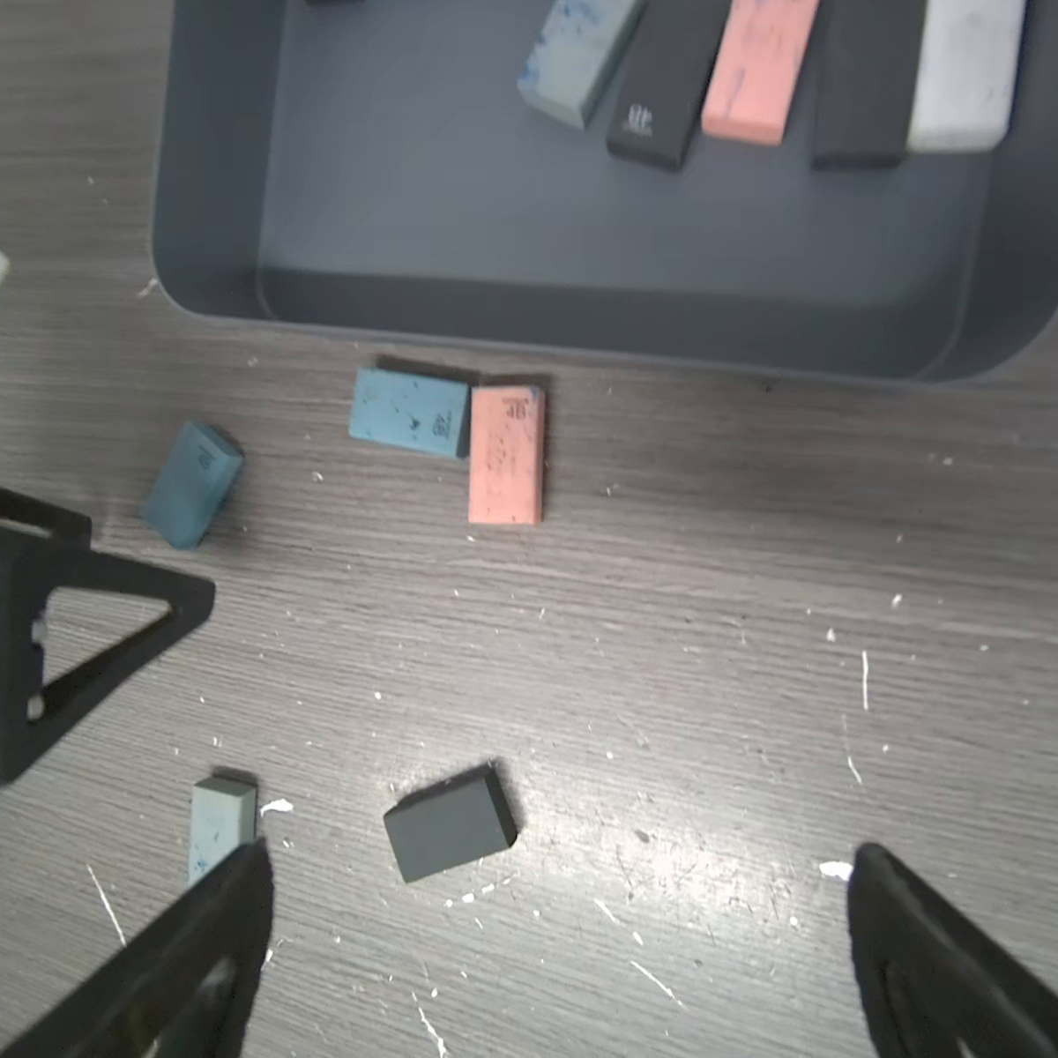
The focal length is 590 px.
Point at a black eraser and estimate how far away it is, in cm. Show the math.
Pixel: (449, 830)
Opposite edges: (391, 843), (511, 800)
Apparent size = √((511 − 391)² + (843 − 800)²) = 127 px
Real size ≈ 4.7 cm
Distance = focal length × real size / apparent size = 590 × 4.7 / 127 = 21.8 cm
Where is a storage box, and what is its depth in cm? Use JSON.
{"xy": [577, 313], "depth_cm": 20.3}
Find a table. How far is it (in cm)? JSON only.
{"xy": [761, 594], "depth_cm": 19.1}
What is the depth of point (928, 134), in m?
0.17
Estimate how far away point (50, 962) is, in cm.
27.2
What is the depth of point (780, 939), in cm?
19.0
